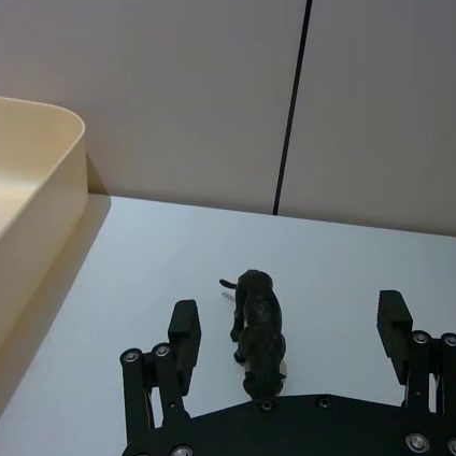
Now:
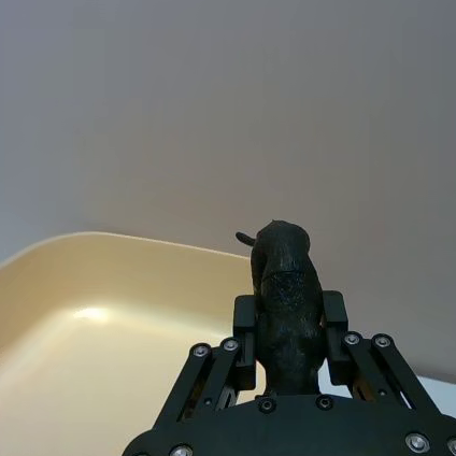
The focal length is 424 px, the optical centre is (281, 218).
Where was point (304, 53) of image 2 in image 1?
out of view
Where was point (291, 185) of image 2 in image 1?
[62, 24]
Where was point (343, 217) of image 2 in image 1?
[119, 57]
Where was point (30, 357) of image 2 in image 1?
out of view
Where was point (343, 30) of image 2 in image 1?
out of view
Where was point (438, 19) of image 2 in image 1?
out of view
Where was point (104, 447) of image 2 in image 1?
out of view
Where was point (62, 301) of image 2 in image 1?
out of view
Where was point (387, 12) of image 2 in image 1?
out of view
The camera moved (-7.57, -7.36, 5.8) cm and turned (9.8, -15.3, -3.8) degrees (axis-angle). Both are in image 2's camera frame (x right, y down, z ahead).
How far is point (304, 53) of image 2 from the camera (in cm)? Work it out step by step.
Same point in image 1: out of view, so can't triangulate
Depth ≈ 27.9 cm
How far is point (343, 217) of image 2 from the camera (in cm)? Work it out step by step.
Same point in image 1: (119, 57)
Lens distortion: small
Corrected for the turn = (119, 57) rotated by (-9.8, 15.3, 3.8) degrees = (251, 137)
Parallax in x = 251 - 343 = -92 px
Pixels from centre = 251 - 281 = -30 px
Depth = (focal length * move right - pixels from centre * move ahead) / parallax = (424 * (-7.57) - (-30) * 5.8) / (-92) = (-3209.68 - (-174)) / (-92) = -3035.68 / (-92) = 33.0 cm
